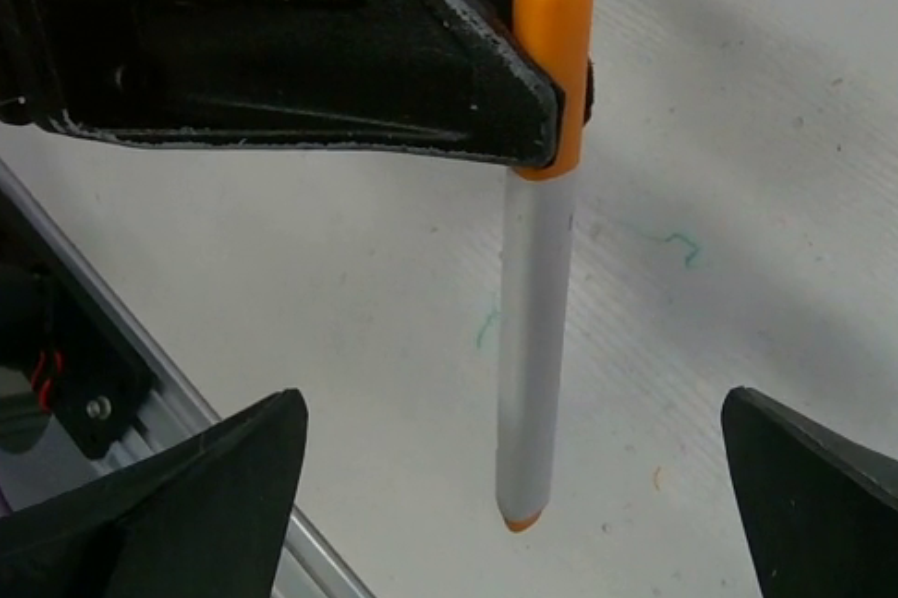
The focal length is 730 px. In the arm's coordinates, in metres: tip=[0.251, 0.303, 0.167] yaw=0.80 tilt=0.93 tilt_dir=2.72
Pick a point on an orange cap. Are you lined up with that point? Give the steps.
Orange cap: at (551, 4)
Where the gripper would land, going straight down: (512, 372)
Error right in the image: about 0.022 m
Error up in the image: about 0.060 m
Image right, in the arm's axes = (cos(yaw), sin(yaw)) = (cos(0.80), sin(0.80)) = (0.697, 0.717)
Image up, in the arm's axes = (-sin(yaw), cos(yaw)) = (-0.717, 0.697)
Move = error right * image right + error up * image up = 0.022 * (0.697, 0.717) + 0.060 * (-0.717, 0.697) = (-0.028, 0.058) m
Goal = tip + move = (0.251, 0.303) + (-0.028, 0.058) = (0.223, 0.361) m
Distance to move = sqrt((-0.028)^2 + 0.058^2) = 0.064 m
Lined up (within 0.02 m)? 0.064 >= 0.02, so no
